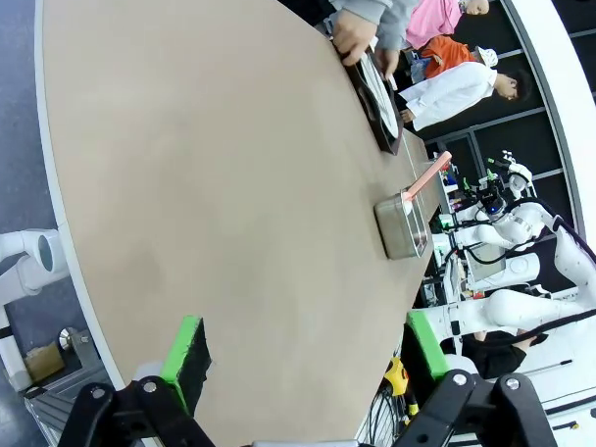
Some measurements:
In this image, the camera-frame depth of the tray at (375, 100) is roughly 77.6 cm.
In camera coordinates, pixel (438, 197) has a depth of 290.7 cm.
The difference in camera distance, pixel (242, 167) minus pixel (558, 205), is -321.1 cm.
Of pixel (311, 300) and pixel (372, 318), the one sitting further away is pixel (372, 318).
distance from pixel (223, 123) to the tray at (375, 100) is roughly 57.5 cm
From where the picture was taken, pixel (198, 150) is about 25.7 cm away.
